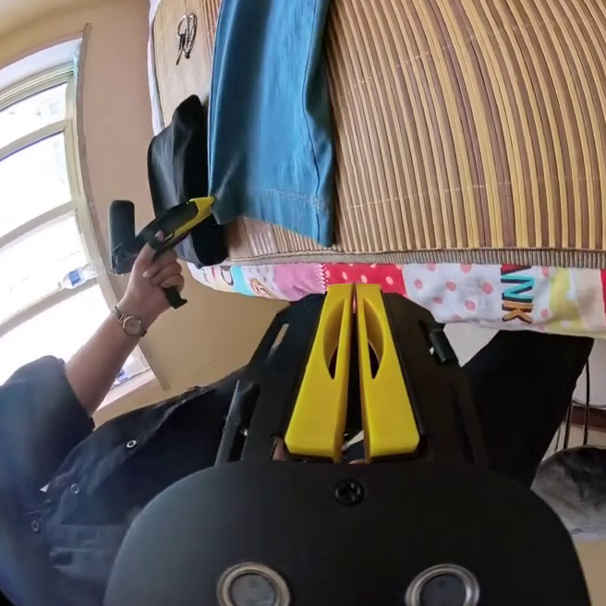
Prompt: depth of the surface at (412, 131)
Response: Maybe 14.2 centimetres.

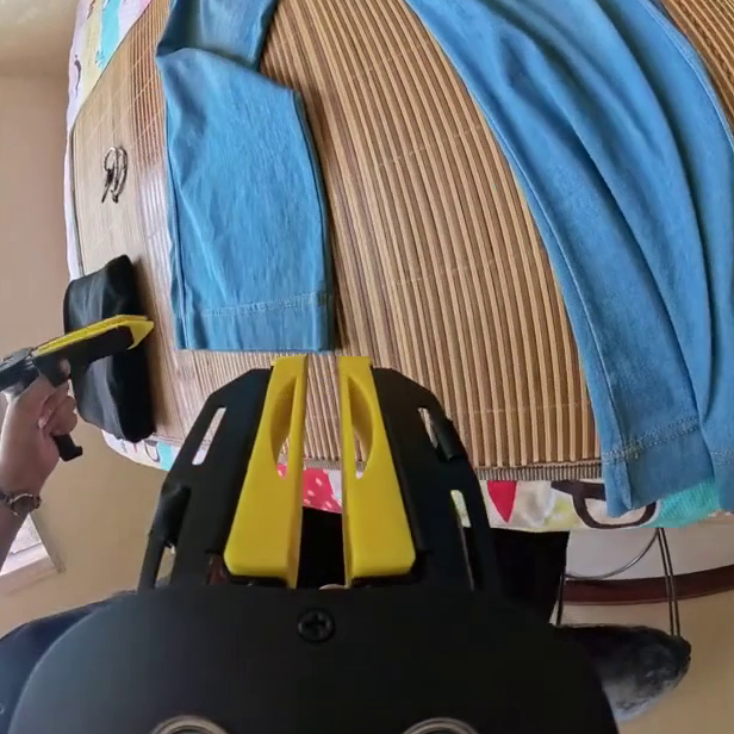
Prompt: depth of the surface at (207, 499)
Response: Maybe 6.5 centimetres.

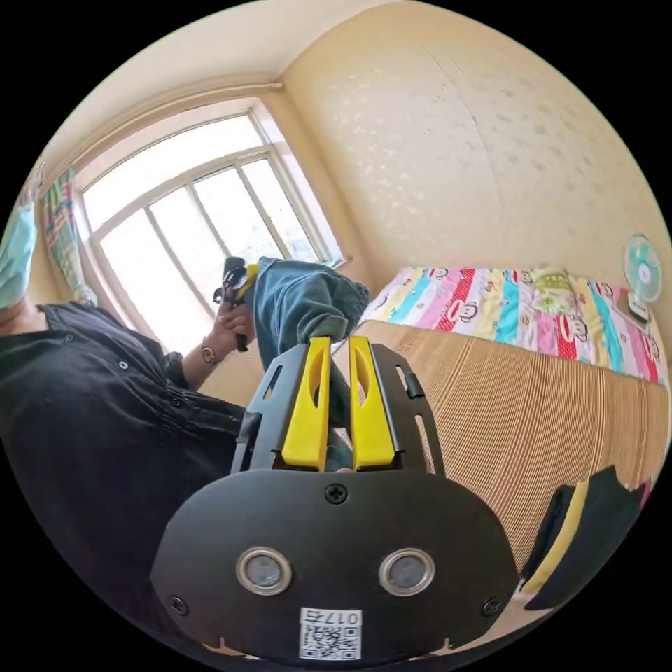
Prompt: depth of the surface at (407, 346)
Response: Maybe 99.9 centimetres.

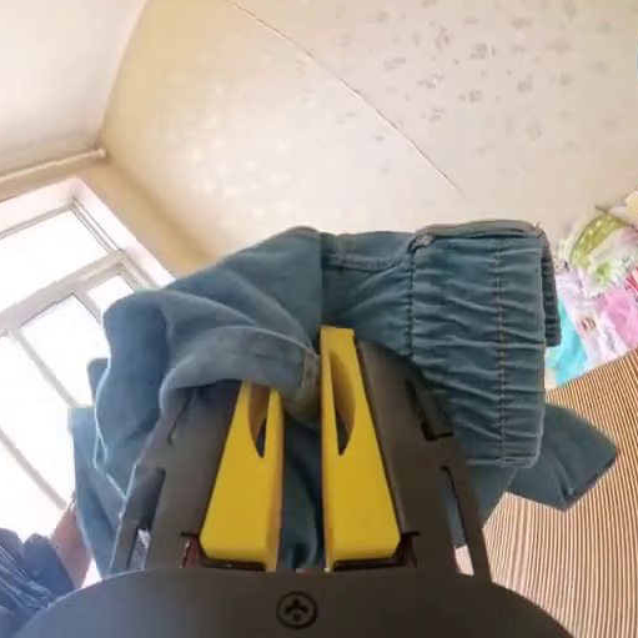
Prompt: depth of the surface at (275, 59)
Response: Maybe 151.7 centimetres.

